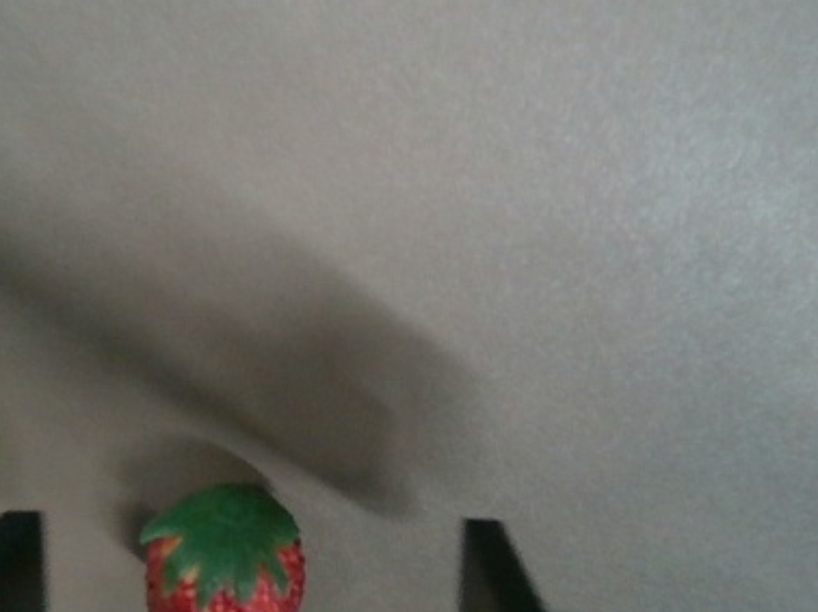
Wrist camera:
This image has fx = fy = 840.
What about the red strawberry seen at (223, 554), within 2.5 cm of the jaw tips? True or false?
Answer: true
